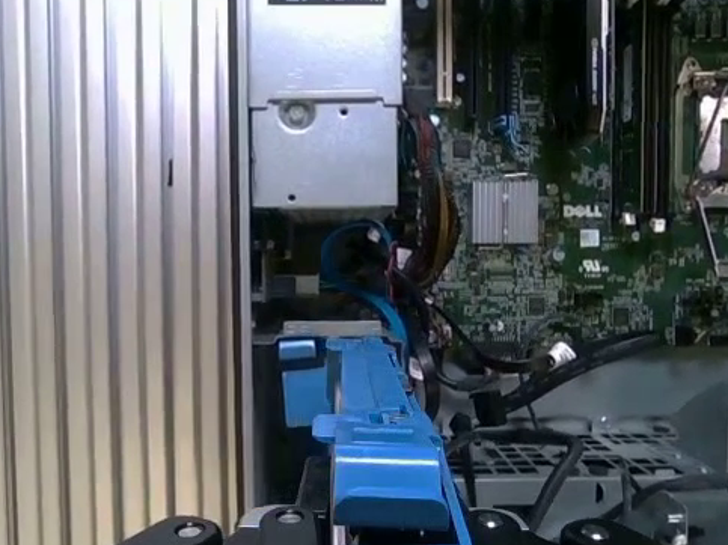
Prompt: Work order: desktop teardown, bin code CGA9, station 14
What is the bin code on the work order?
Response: The bin code is CGA9.

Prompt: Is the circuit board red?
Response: No, the circuit board is green.

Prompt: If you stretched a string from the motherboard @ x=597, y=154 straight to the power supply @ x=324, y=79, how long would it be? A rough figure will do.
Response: 23 centimetres

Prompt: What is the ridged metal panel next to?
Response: The ridged metal panel is to the left of the open computer case.

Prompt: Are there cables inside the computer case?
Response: Yes, several cables.

